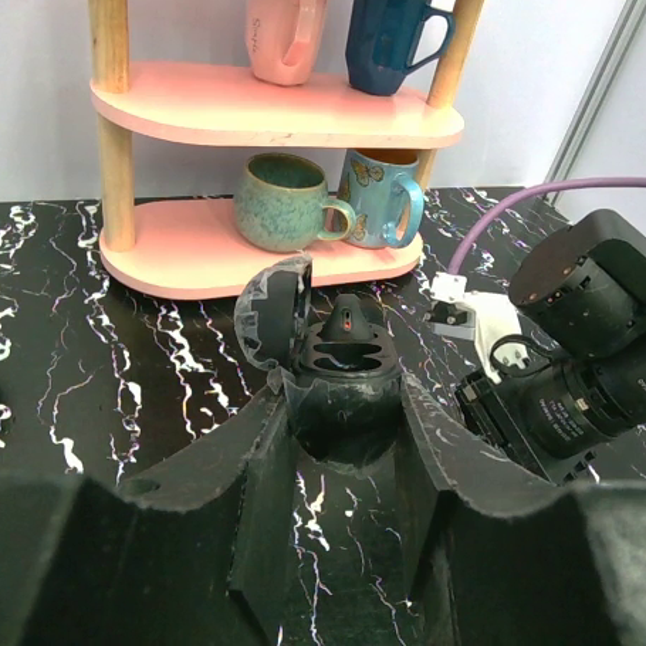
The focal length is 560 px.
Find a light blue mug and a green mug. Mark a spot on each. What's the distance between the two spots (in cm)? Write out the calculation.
Light blue mug: at (376, 188), depth: about 63.1 cm
Green mug: at (283, 202), depth: about 58.6 cm
Difference across the image: about 10.4 cm
Depth difference = 63.1 - 58.6 = 4.5 cm
Total distance = sqrt(difference across the image^2 + depth difference^2) = sqrt(10.4^2 + 4.5^2) = 11.3 cm
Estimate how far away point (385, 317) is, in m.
0.632
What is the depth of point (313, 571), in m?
0.387
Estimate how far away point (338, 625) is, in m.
0.363
